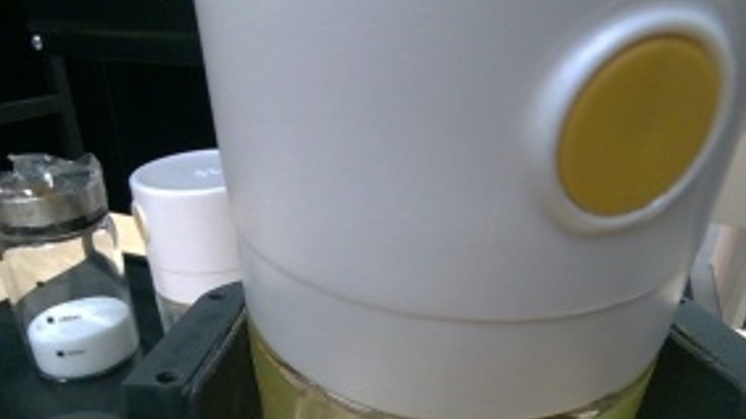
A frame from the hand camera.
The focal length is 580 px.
Q1. Measure the jar at (x=48, y=222) for me, longest side. Tell me briefly.
A1. Tip to tip, the jar at (x=48, y=222) measures about 12.0cm.

